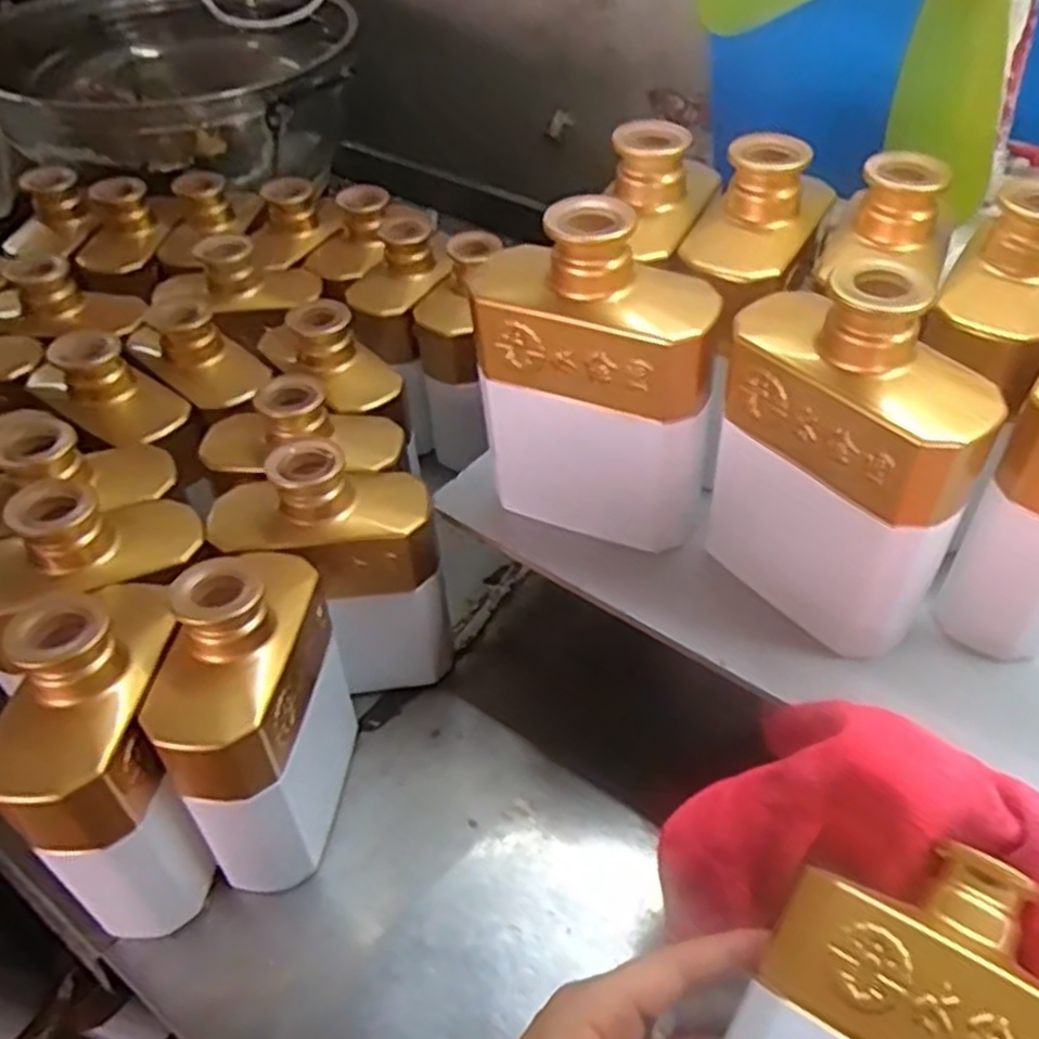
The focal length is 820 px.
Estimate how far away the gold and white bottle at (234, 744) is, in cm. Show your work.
Edges: (202, 561), (288, 891)
True span ≈ 16.6 cm
Span in the image = √((288 - 202)² + (891 - 561)²) = 341 px
Distance from the camera = focal length × true span / span in the image = 820 × 16.6 / 341 = 39.9 cm
